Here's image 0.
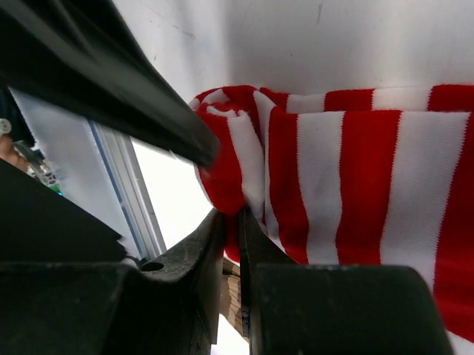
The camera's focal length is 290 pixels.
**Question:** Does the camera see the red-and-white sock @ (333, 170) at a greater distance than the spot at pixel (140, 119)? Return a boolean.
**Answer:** true

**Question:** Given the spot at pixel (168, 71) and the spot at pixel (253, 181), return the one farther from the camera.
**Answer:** The farther one is the spot at pixel (168, 71).

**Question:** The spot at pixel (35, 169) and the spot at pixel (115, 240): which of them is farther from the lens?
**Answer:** The spot at pixel (35, 169), by depth.

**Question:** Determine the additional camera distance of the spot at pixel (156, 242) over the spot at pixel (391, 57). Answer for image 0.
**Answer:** The gap is 24.3 cm.

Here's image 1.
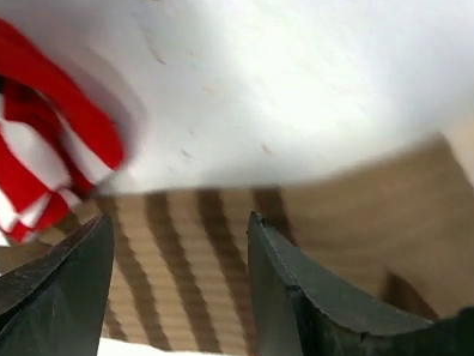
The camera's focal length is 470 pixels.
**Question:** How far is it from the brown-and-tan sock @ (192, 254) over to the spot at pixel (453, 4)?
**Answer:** Roughly 11.8 cm.

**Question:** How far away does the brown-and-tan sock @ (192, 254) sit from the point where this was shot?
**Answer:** It's roughly 18.0 cm from the lens.

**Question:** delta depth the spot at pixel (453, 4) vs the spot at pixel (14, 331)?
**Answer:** About 4.9 cm further away.

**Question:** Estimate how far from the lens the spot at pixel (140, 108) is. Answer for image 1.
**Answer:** 16.9 cm.

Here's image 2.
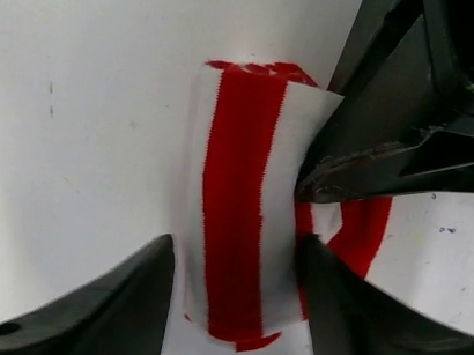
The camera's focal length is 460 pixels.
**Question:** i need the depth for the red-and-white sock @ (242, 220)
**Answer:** 13.1 cm, roughly.

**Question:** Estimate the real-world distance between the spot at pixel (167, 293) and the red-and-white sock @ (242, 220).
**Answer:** Best guess: 3.1 cm.

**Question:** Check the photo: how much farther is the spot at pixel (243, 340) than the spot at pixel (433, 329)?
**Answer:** The spot at pixel (243, 340) is farther by 7.3 cm.

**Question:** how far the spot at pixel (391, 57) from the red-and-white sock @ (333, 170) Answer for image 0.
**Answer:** Around 3.9 cm, point to point.

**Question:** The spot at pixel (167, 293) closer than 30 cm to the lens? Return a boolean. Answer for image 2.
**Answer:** true

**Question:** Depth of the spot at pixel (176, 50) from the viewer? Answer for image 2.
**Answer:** Roughly 14.7 cm.

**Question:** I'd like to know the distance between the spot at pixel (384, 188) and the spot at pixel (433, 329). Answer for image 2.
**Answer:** Around 6.3 cm.

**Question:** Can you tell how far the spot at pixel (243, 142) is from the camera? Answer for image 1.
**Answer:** About 15.8 cm from the camera.

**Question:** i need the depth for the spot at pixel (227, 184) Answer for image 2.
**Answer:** Around 12.9 cm.

